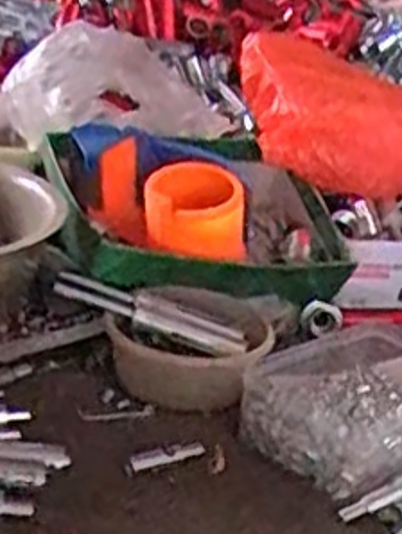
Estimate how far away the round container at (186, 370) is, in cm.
71.1
